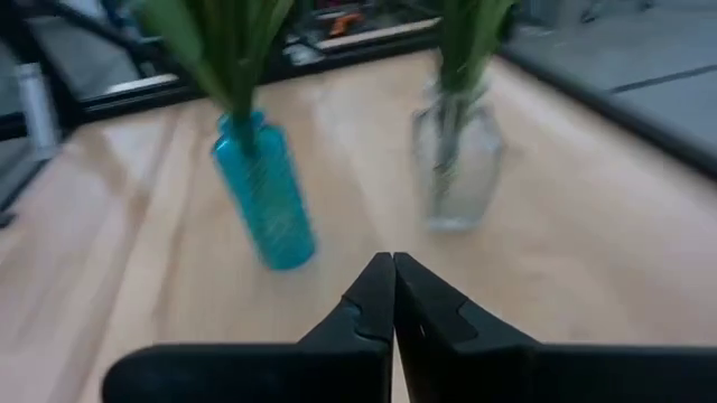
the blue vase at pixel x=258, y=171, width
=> 4.9 centimeters
